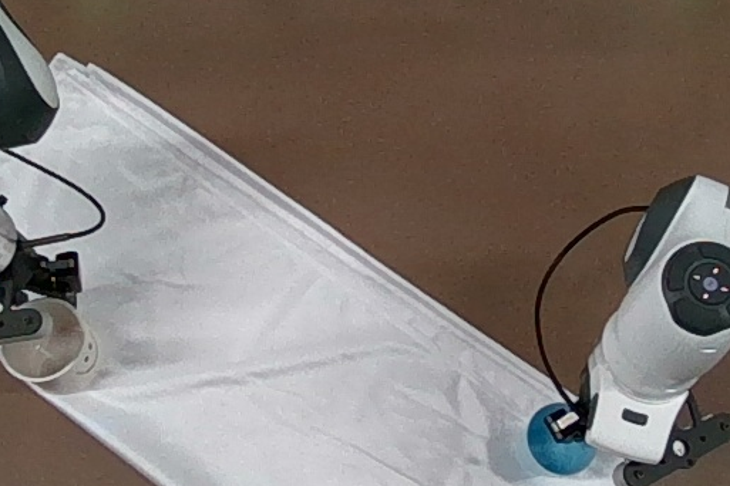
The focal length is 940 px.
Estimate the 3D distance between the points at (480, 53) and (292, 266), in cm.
37.7
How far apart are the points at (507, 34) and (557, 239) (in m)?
0.291
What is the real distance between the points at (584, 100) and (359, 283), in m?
0.377
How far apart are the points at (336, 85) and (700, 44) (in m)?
0.474
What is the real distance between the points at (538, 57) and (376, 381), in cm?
47.8
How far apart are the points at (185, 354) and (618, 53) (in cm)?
67.2
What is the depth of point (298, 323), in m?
1.098
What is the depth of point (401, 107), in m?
1.193
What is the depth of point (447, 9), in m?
1.230
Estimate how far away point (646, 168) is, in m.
1.157
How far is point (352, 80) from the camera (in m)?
1.208
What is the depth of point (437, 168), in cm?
116.3
